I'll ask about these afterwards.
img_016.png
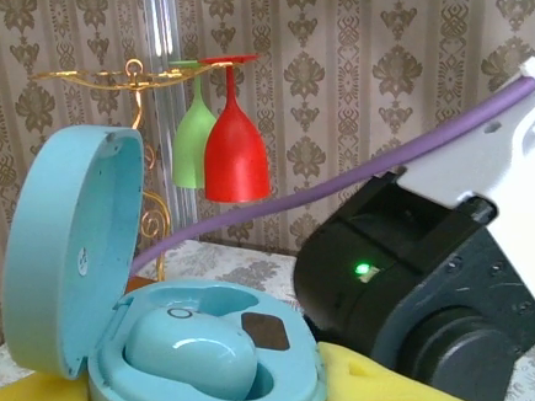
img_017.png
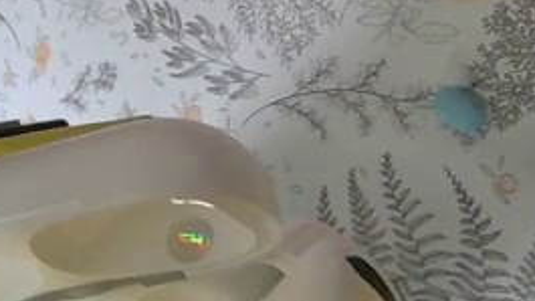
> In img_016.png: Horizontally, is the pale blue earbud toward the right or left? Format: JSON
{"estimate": "left"}
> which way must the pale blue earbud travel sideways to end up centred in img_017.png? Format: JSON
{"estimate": "left"}
